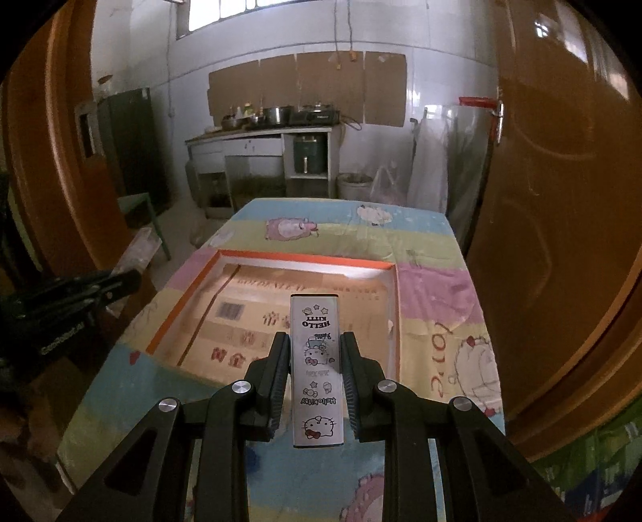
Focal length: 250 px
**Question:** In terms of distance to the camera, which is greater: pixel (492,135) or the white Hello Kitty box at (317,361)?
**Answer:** pixel (492,135)

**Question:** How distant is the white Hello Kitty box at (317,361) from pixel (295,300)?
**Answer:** 3.4 centimeters

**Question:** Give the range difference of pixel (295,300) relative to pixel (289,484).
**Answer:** -3.9 centimeters

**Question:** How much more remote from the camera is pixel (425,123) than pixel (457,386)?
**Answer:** 84.7 centimeters

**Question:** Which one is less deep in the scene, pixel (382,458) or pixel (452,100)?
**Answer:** pixel (382,458)

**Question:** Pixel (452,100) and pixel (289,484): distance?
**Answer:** 233.7 centimeters

